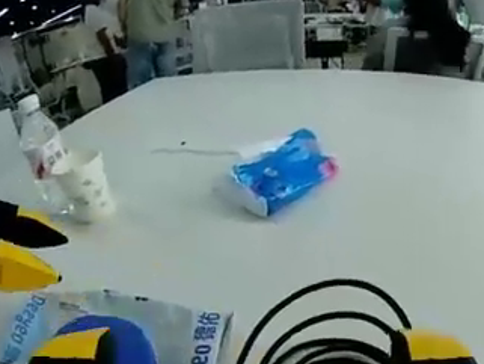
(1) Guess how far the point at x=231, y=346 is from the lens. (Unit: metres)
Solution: About 0.228 metres.
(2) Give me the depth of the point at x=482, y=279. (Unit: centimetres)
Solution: About 23.0 centimetres.
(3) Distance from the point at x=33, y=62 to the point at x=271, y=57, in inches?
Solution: About 192.8 inches.
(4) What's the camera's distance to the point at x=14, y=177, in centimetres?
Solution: About 60.4 centimetres.
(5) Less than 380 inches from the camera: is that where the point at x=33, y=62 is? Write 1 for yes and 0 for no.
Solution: 1
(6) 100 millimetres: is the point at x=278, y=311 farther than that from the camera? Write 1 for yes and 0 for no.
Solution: 1
